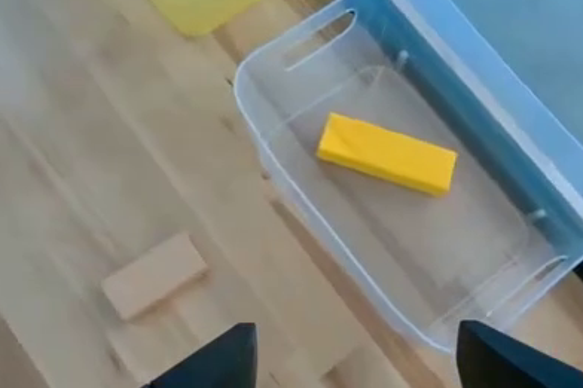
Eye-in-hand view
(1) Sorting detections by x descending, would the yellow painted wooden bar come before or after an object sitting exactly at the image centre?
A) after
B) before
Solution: B) before
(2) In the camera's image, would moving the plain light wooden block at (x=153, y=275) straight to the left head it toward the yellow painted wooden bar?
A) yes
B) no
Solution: B) no
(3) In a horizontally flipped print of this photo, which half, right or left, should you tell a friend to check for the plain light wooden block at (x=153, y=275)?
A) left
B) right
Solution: B) right
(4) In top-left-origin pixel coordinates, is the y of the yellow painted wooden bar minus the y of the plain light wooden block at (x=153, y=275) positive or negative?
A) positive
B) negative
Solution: B) negative
